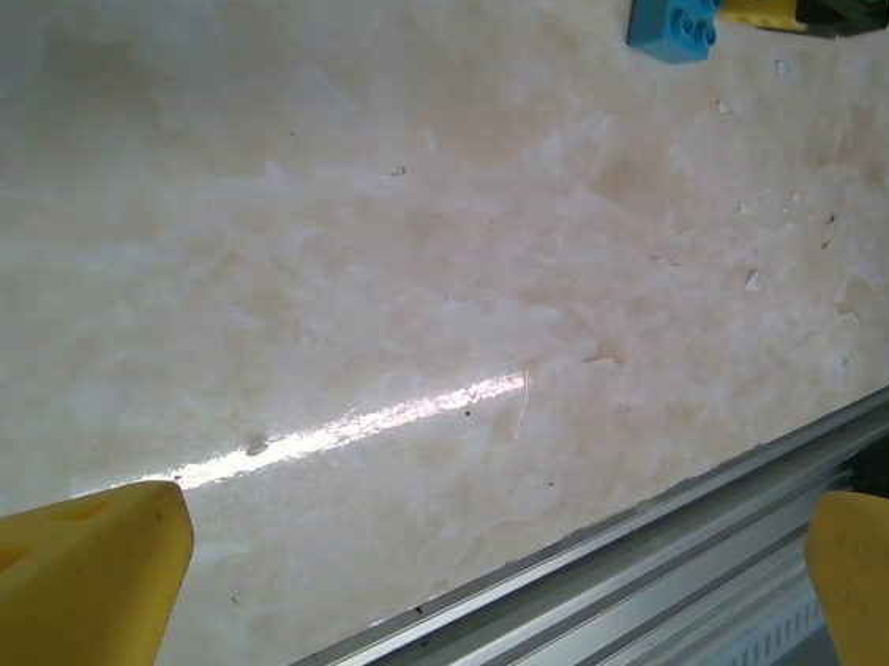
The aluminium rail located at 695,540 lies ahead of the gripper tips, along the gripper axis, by 19 cm.
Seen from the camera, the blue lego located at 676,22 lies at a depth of 25 cm.
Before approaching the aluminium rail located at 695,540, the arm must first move 11 cm right and 21 cm down.
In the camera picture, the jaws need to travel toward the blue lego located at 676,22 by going up.
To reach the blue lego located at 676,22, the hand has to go right.
